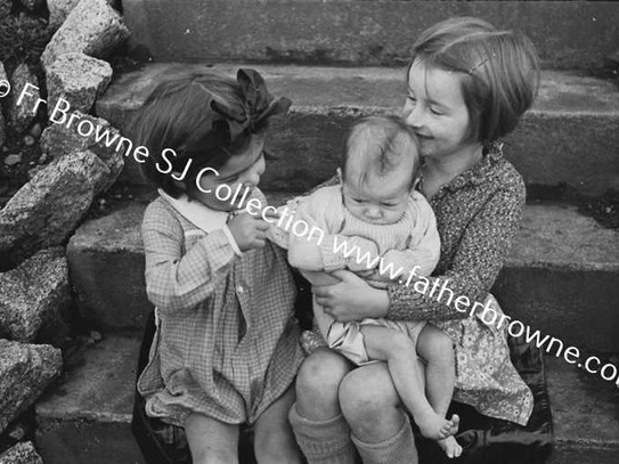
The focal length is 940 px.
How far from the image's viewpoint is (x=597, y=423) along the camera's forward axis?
2537 millimetres

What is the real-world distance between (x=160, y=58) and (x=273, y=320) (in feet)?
4.34

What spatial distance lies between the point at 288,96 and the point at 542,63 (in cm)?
89

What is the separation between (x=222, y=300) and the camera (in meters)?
2.34

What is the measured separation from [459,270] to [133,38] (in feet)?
5.31

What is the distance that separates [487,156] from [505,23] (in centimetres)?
86

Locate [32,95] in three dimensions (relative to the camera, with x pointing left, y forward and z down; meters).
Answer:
(0.91, 3.10, -0.45)

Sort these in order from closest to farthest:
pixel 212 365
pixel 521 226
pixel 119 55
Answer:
pixel 212 365 < pixel 521 226 < pixel 119 55

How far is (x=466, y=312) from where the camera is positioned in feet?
7.63

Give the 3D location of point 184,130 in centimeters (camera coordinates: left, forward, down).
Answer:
(28, 213, -23)

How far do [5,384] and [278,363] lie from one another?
76 cm

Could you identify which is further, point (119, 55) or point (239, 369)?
point (119, 55)

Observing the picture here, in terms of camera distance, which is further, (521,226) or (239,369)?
(521,226)

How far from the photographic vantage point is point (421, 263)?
2263 mm

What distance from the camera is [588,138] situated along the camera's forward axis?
2.85 m

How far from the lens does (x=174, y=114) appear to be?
213 centimetres

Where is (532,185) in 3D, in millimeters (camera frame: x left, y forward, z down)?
(-703, 2940, -147)

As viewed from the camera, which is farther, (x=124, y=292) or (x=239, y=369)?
(x=124, y=292)

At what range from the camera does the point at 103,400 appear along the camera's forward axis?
2.66 meters

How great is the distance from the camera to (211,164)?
2.15 meters

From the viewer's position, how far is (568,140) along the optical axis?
2.86 meters

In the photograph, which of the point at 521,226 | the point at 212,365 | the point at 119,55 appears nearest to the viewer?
the point at 212,365

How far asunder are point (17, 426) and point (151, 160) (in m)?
0.99
